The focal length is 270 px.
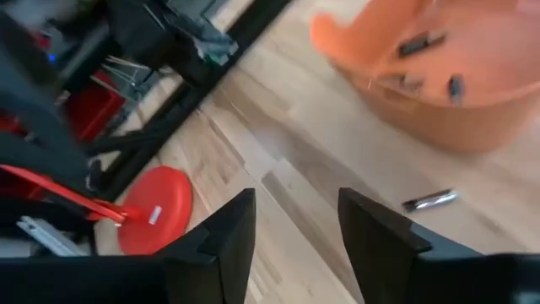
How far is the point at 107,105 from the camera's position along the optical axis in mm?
2055

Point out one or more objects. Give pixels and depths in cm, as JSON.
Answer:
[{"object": "orange bin", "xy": [439, 77], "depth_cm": 29.0}]

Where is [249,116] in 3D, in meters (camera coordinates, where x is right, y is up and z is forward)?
(-0.041, 0.057, 0.425)

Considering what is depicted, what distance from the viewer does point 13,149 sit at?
11.3 cm

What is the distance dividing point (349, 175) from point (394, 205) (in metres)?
0.057

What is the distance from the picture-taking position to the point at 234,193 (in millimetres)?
379

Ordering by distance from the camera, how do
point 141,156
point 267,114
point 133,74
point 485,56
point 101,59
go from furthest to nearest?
point 133,74 > point 101,59 > point 141,156 > point 267,114 > point 485,56

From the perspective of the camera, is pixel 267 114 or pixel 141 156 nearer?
pixel 267 114

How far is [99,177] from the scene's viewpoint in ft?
1.830

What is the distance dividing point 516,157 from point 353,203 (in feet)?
0.755

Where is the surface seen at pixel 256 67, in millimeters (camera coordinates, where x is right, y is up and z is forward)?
(-32, 143, 462)

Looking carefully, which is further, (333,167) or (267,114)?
(267,114)

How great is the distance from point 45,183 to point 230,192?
0.243m

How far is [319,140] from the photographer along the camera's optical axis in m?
0.341

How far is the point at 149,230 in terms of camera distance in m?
0.400

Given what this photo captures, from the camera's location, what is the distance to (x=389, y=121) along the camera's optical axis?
300 mm

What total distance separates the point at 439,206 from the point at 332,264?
11.5cm

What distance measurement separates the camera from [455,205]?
241 mm
